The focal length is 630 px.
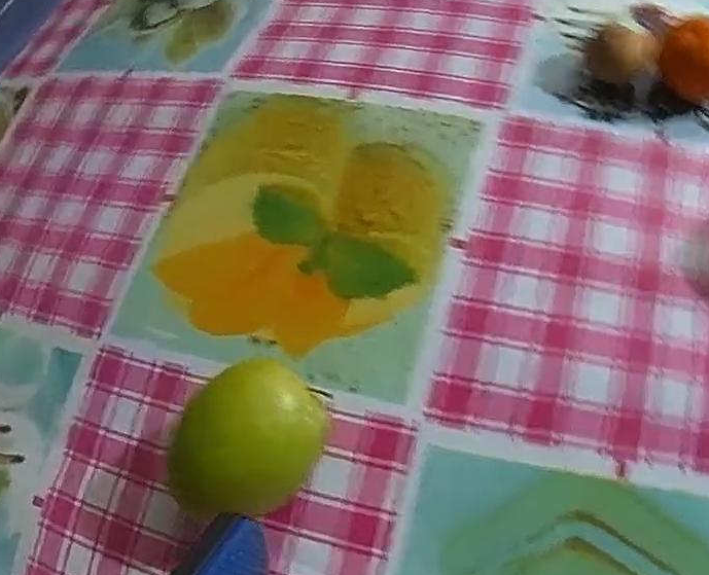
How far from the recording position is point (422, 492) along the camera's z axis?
0.17 meters

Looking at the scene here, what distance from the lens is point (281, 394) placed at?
0.539 ft

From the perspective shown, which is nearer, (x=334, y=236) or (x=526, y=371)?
(x=526, y=371)

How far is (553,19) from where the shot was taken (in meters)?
0.26

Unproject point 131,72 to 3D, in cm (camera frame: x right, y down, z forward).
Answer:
(-11.6, -10.5, 28.9)

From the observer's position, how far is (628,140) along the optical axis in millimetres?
218

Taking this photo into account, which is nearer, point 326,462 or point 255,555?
point 255,555

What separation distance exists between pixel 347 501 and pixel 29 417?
5.04 inches

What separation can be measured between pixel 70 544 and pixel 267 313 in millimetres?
106

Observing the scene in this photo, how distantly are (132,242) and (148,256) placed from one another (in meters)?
0.01

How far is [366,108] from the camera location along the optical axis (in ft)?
0.81

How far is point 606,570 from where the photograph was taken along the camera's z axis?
0.500ft

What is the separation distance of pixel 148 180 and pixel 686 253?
210mm

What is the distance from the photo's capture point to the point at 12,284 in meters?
0.24

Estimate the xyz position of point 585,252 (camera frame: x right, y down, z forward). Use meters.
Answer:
(0.076, -0.012, 0.200)

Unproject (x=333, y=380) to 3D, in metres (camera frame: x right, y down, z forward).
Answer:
(-0.007, 0.029, 0.196)

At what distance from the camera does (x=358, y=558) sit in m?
0.17

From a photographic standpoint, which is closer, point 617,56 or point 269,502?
point 269,502

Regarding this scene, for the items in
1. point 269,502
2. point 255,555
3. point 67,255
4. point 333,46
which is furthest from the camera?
point 333,46

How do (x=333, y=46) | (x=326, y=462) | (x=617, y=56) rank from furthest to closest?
(x=333, y=46), (x=617, y=56), (x=326, y=462)

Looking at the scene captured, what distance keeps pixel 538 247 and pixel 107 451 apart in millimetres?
162

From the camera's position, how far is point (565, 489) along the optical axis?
0.17 metres

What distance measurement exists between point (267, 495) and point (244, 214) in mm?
111
